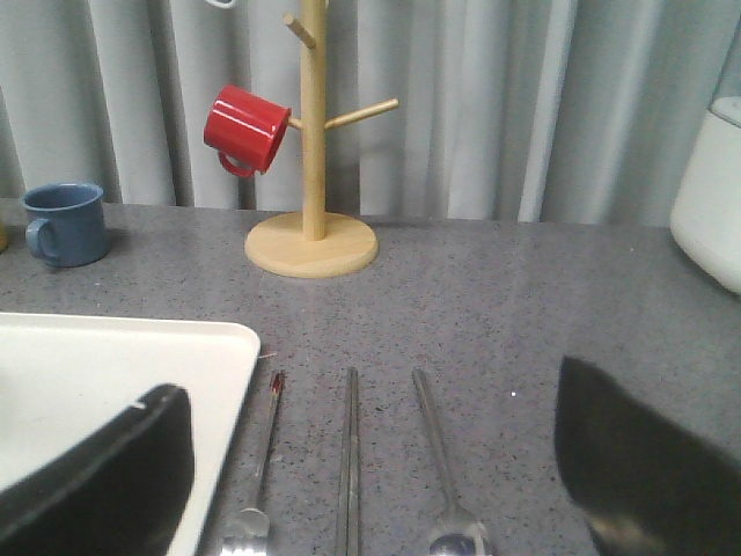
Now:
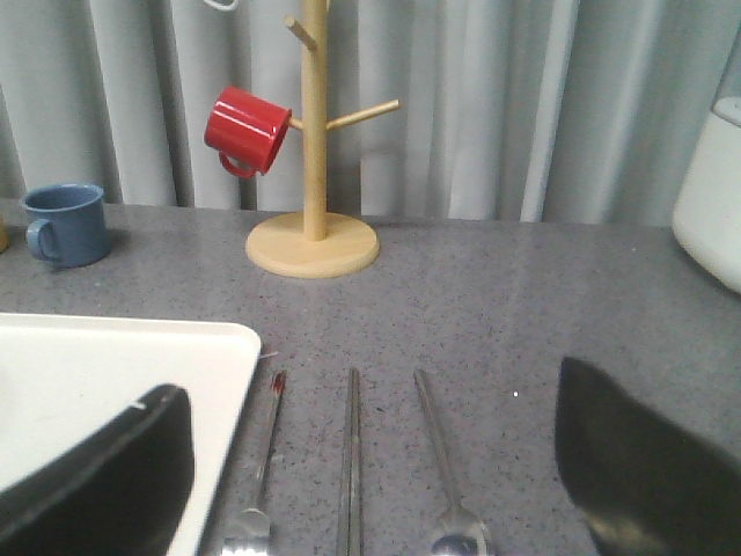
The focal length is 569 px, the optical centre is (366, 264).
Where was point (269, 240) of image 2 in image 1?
[268, 240]
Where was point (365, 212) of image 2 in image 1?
[364, 212]
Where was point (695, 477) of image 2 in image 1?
on the gripper
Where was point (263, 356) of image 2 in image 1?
[262, 356]
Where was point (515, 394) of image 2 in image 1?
[513, 394]
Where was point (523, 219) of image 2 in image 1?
[522, 219]
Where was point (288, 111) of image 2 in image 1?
[287, 110]
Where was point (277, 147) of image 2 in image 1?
[276, 146]
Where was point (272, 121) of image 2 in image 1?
[271, 120]
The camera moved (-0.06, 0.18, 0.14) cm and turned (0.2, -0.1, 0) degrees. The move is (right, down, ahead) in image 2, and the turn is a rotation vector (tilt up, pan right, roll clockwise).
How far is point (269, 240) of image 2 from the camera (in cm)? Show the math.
Same point in image 1: (268, 240)
Lens distortion: small
Corrected for the turn = (268, 240) rotated by (-0.2, 0.1, 0) degrees = (269, 242)
Shift in y = 242 − 240 = 2 px, too small to triangulate
Depth by eye ≈ 62.9 cm
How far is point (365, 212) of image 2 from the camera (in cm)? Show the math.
Same point in image 1: (364, 212)
Lens distortion: small
Corrected for the turn = (364, 212) rotated by (-0.2, 0.1, 0) degrees = (365, 214)
Shift in y = 214 − 212 = 2 px, too small to triangulate
Depth by eye ≈ 73.0 cm
